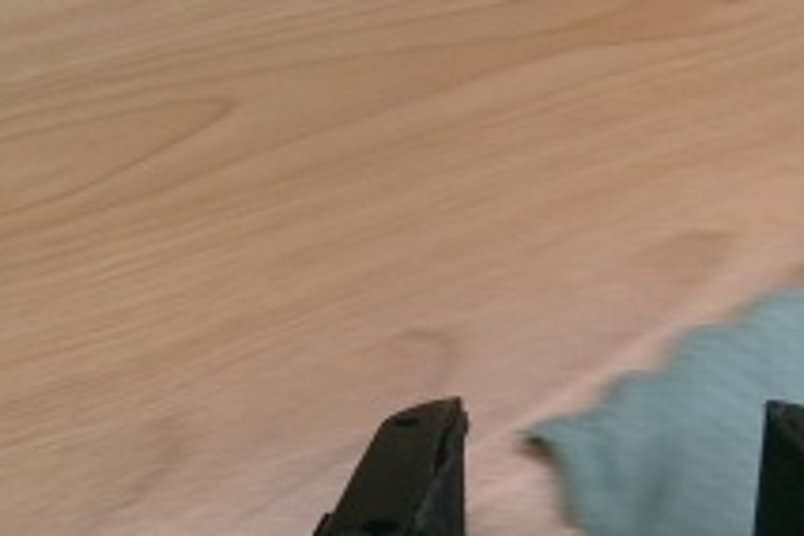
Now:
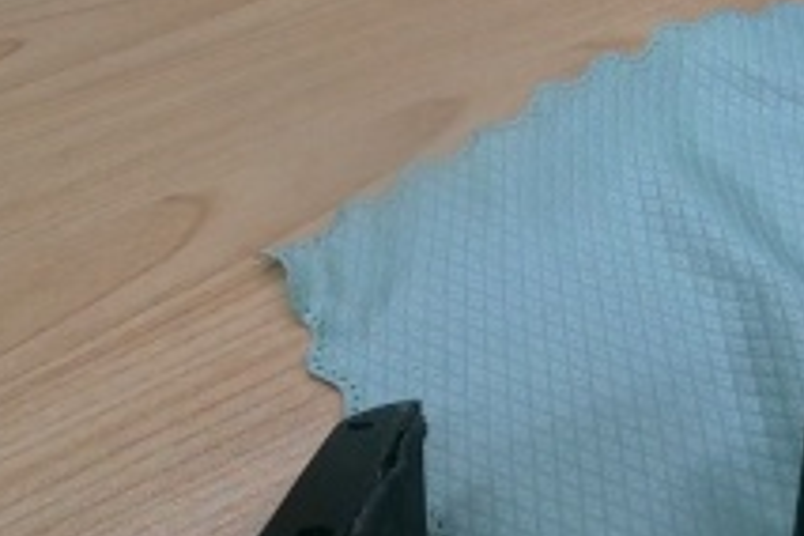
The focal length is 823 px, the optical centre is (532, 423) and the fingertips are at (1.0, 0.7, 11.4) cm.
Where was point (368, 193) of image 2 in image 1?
[637, 360]
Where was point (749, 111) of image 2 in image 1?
out of view
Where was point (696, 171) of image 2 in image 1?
out of view
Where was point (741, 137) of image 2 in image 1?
out of view
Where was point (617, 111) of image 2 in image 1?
out of view
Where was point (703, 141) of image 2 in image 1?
out of view
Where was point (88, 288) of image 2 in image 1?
[329, 444]
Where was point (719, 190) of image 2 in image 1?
out of view
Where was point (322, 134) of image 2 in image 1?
[578, 265]
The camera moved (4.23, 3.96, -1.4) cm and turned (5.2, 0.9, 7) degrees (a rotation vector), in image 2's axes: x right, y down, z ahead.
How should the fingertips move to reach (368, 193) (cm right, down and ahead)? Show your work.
In image 1: (637, 360)
Lens distortion: small
Without the rotation = (637, 360) rotated by (-5.2, -0.9, -7) degrees = (620, 423)
Disparity in x = 620 − 368 = 252 px
Pixels from centre = 620 − 532 = 88 px
Depth = (focal length × move right − pixels from centre × move ahead) / disparity = (823 × 4.23 − 88 × (-1.4)) / 252 = (3481.29 − (-123.2)) / 252 = 3604.49 / 252 = 14.3 cm
Right of the camera = (x − centre x) × depth / focal length = (368 − 532) × 14.3 / 823 = -2.8 cm
Down from the camera = (y − centre y) × depth / focal length = (193 − 423) × 14.3 / 823 = -4.0 cm
From the fingertips = (right, down, depth) − fingertips = (-2.8, -4.0, 14.3) − (1.0, 0.7, 11.4) = (-3.8, -4.7, 2.9) cm
If I closed now, would that point be between the fingertips? no
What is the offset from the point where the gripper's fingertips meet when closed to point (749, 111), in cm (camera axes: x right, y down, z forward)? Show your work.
In image 1: out of view, so can't triangulate
Estimated depth ≈ 15.5 cm
Right of the camera = (x − centre x) × depth / focal length = (749 − 532) × 15.5 / 823 = 4.1 cm
Down from the camera = (y − centre y) × depth / focal length = (111 − 423) × 15.5 / 823 = -5.9 cm
From the fingertips = (right, down, depth) − fingertips = (4.1, -5.9, 15.5) − (1.0, 0.7, 11.4) = (3.1, -6.6, 4.1) cm
If I closed now, would that point be between the fingertips? no
